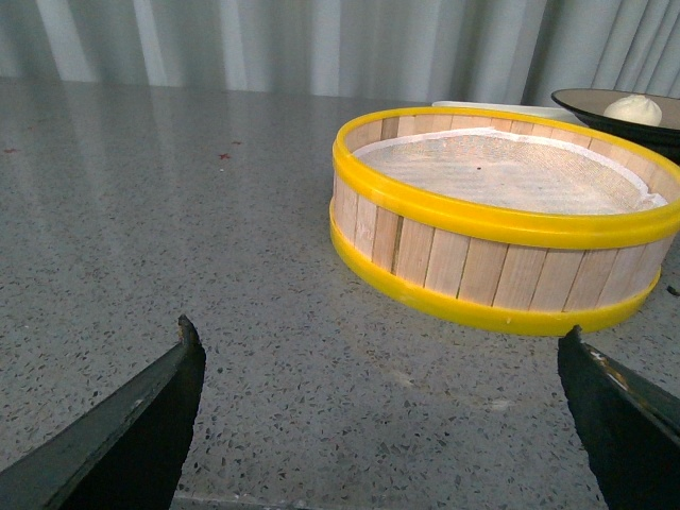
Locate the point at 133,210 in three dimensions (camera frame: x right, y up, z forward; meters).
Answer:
(-0.158, 0.039, 0.324)

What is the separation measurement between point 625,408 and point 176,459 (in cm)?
8.8

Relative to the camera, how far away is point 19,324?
8.26 inches

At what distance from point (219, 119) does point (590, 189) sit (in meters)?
0.46

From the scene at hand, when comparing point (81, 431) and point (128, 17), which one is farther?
point (128, 17)

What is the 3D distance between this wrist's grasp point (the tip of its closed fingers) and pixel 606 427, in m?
0.05

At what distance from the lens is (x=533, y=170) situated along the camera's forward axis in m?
0.35

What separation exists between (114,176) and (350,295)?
0.881 ft

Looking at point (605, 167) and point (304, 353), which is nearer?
point (304, 353)

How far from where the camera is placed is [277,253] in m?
0.28

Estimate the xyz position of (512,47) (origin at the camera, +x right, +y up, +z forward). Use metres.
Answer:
(0.273, 0.337, 0.662)

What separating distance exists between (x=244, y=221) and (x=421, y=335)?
6.46 inches

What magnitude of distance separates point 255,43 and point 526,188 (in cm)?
55.3

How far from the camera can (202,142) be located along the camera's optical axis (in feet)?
1.56

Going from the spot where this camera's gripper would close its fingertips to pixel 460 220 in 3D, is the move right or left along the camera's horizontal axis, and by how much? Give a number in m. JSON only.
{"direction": "right", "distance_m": 0.047}

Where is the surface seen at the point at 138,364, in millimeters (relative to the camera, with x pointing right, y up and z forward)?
(-91, -47, 190)

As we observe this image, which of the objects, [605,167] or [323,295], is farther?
[605,167]

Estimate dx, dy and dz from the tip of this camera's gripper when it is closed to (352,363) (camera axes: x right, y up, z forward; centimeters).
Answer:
(-0.3, -2.6, 9.6)

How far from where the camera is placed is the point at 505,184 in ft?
1.07

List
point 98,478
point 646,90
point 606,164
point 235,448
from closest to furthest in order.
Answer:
1. point 98,478
2. point 235,448
3. point 606,164
4. point 646,90

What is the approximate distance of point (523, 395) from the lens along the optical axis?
0.19 m

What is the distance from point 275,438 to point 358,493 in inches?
1.48

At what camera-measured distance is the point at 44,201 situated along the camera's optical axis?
0.33 m

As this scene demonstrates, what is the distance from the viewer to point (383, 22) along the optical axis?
684 mm

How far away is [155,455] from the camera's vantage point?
77mm

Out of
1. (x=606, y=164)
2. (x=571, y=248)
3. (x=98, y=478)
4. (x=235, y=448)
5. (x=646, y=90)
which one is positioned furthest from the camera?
(x=646, y=90)

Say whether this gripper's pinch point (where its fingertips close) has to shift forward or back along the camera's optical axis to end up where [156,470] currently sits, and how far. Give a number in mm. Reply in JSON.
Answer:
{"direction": "back", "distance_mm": 23}
